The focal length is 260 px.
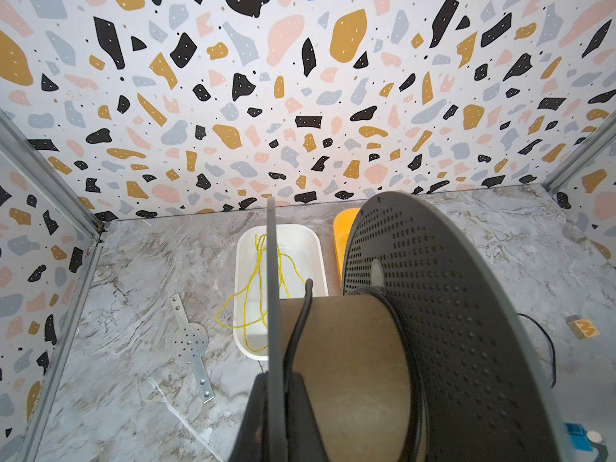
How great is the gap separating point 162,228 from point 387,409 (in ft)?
2.004

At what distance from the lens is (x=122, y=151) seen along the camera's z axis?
47.7cm

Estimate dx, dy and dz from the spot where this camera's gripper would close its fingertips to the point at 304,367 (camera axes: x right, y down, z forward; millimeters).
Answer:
(8, 0, 18)

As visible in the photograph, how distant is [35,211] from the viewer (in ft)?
1.481

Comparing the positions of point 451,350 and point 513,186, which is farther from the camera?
point 513,186

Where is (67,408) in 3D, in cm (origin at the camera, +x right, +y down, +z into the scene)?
(-39.2, 27.0, 37.1)

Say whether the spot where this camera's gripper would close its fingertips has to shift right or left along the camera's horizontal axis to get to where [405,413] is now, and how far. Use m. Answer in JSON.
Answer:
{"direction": "right", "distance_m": 0.050}

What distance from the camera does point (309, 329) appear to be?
0.122 meters

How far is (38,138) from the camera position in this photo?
0.422 metres

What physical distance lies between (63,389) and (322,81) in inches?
25.94

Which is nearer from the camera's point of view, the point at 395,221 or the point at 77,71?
the point at 395,221

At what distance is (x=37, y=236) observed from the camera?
449 mm

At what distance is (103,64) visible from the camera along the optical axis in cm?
37.1

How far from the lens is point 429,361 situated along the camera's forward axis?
108 millimetres

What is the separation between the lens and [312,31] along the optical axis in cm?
40.7

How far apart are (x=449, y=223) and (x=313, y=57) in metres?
0.425

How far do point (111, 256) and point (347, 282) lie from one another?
563mm

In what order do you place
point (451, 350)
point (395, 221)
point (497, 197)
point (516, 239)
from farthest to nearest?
point (497, 197), point (516, 239), point (395, 221), point (451, 350)

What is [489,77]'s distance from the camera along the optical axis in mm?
522

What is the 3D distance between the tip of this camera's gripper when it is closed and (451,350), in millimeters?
62

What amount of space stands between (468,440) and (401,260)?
0.066 m

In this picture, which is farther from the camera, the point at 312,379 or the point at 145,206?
the point at 145,206

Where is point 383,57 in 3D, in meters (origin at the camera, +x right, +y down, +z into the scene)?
(0.122, -0.267, 0.458)

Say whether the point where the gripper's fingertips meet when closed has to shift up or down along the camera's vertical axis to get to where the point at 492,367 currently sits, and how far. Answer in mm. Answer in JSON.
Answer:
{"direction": "up", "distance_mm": 19}

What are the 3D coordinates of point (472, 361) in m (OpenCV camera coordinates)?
(0.051, 0.038, 0.085)

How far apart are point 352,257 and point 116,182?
56.1 cm

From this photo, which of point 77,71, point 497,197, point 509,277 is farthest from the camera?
point 497,197
